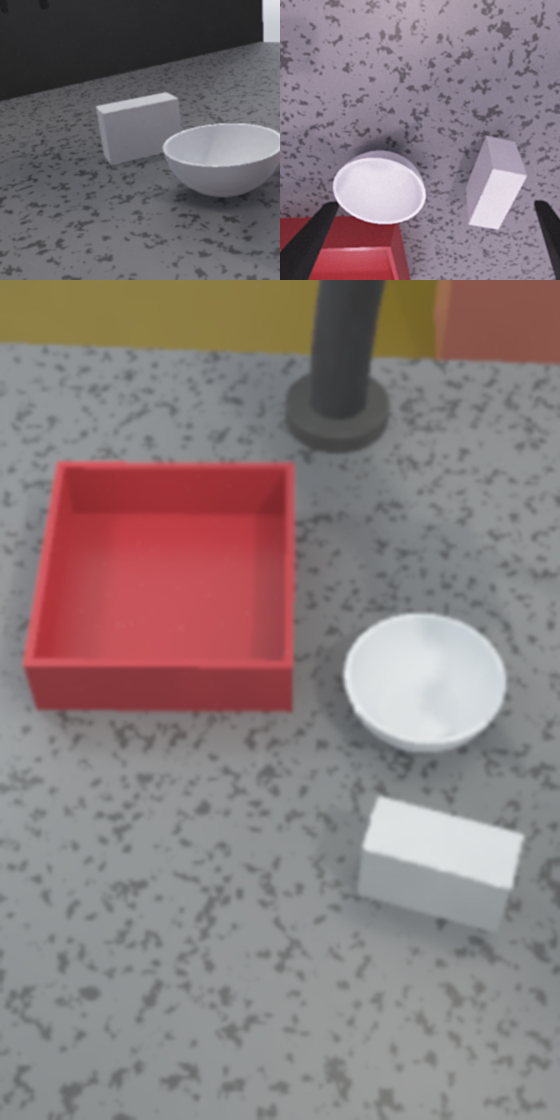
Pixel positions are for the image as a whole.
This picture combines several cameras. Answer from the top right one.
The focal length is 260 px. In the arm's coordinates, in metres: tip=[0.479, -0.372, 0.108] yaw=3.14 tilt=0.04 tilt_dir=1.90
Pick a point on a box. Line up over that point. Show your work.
Box: at (494, 182)
Spot straight below the gripper: (444, 75)
Error right in the image ≈ 0.054 m
Error up in the image ≈ -0.100 m
Image right, in the arm's axes = (cos(yaw), sin(yaw)) = (cos(3.14), sin(3.14)) = (-1.000, 0.002)
Image up, in the arm's axes = (-sin(yaw), cos(yaw)) = (-0.002, -1.000)
Move = error right × image right + error up × image up = 0.054 × (-1.000, 0.002) + (-0.100) × (-0.002, -1.000) = (-0.054, 0.100) m
Target = tip + move = (0.479, -0.372) + (-0.054, 0.100) = (0.425, -0.272) m
Distance to move = √((-0.054)² + 0.100²) = 0.114 m
Lined up already (within 0.02 m)? 0.114 ≥ 0.02, so no
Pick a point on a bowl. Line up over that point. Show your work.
Bowl: at (380, 187)
Spot straight below the gripper: (444, 75)
Error right in the image ≈ -0.093 m
Error up in the image ≈ -0.162 m
Image right, in the arm's axes = (cos(yaw), sin(yaw)) = (cos(3.14), sin(3.14)) = (-1.000, 0.002)
Image up, in the arm's axes = (-sin(yaw), cos(yaw)) = (-0.002, -1.000)
Move = error right × image right + error up × image up = -0.093 × (-1.000, 0.002) + (-0.162) × (-0.002, -1.000) = (0.093, 0.162) m
Target = tip + move = (0.479, -0.372) + (0.093, 0.162) = (0.572, -0.210) m
Distance to move = √(0.093² + 0.162²) = 0.187 m
Lined up already (within 0.02 m)? 0.187 ≥ 0.02, so no
